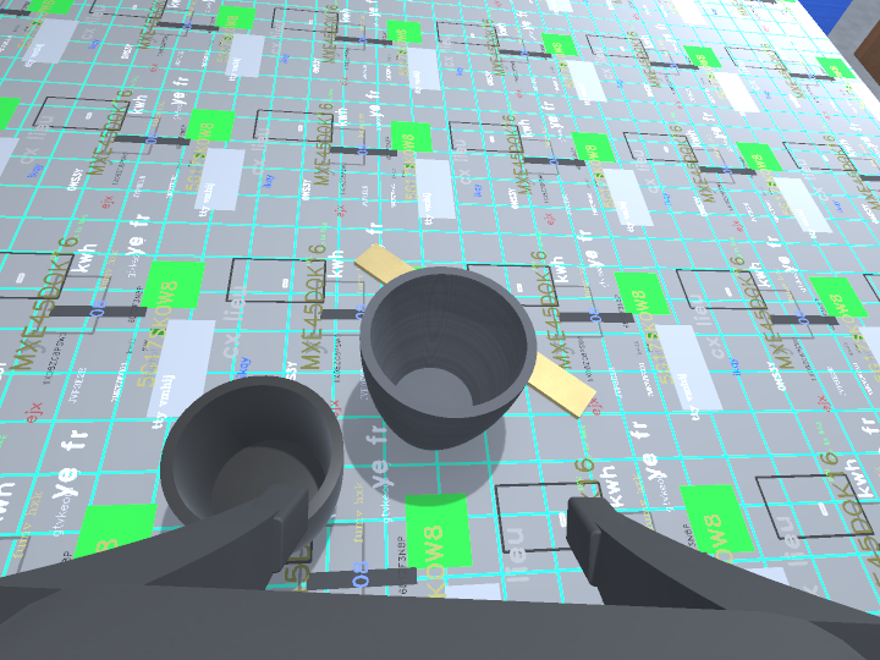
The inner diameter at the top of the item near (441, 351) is 7.4 cm.
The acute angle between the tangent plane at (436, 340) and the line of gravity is 15°.
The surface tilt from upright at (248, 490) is 90°.
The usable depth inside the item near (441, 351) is 7.1 cm.
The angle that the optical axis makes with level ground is 56°.
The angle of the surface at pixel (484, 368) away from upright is 15°.
